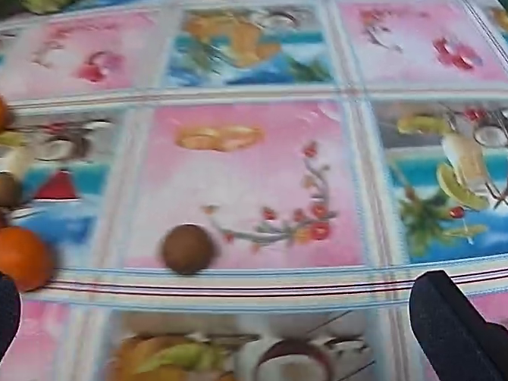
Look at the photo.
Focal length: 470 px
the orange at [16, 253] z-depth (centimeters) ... 20.7
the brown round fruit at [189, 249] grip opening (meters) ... 0.025
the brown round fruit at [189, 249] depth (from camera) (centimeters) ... 21.4
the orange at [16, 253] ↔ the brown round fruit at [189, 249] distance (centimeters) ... 8.5
